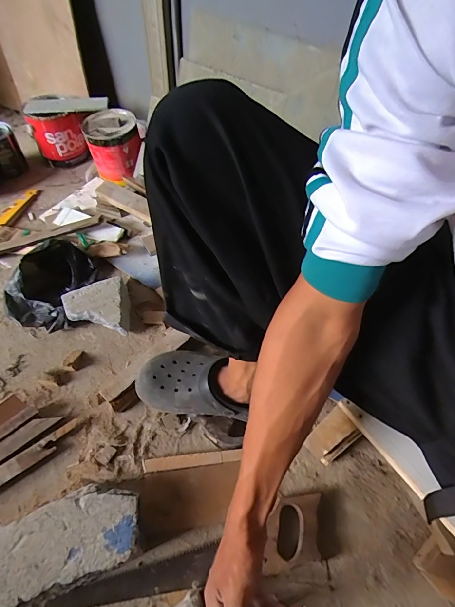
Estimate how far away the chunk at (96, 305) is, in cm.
75.3
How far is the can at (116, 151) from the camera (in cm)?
101.2
